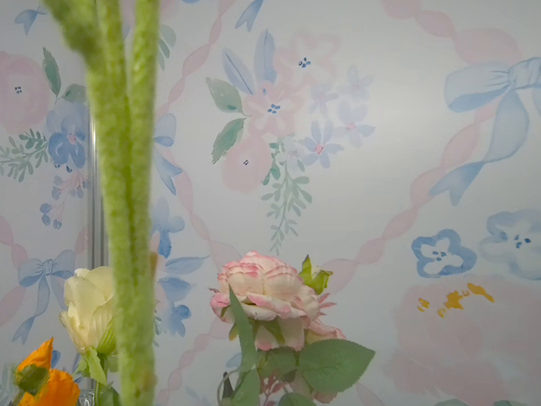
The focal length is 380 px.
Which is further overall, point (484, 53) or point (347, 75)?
point (347, 75)

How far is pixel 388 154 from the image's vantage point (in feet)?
1.986

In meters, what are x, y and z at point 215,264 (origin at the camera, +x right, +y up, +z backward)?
(-0.101, -0.106, -0.696)

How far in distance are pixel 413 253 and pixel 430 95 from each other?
0.627 ft

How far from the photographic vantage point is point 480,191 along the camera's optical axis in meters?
0.566

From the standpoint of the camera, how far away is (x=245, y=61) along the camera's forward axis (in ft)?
2.270

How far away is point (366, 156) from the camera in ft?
2.020

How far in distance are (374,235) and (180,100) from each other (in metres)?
0.409

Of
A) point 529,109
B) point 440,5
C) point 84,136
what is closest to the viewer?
point 529,109

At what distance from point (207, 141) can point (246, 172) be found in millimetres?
97

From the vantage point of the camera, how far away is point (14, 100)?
599 mm

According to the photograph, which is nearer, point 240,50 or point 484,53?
point 484,53

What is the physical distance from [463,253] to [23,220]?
68.0 cm

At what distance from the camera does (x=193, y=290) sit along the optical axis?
0.711 metres

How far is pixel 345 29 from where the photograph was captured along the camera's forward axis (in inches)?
25.02

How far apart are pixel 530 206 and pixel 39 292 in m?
0.746

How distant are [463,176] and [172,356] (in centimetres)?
53.4

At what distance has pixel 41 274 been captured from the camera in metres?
0.660

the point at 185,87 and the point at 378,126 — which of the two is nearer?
the point at 378,126

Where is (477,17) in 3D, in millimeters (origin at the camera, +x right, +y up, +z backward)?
(228, 205, -578)

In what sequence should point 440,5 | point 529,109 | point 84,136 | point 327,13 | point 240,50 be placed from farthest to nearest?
1. point 84,136
2. point 240,50
3. point 327,13
4. point 440,5
5. point 529,109

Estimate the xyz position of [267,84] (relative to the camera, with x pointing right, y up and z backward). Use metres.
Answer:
(-0.013, 0.183, -0.677)

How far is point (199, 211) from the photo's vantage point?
71.4 centimetres
